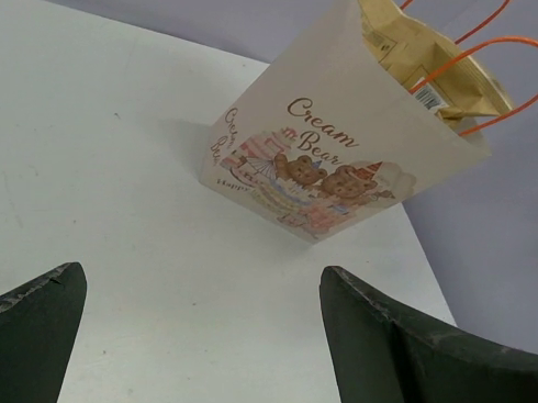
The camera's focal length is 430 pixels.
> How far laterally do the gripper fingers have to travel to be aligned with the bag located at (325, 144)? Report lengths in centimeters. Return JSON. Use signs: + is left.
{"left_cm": -12.5}
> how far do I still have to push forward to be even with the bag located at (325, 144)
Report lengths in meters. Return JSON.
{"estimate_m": 0.292}
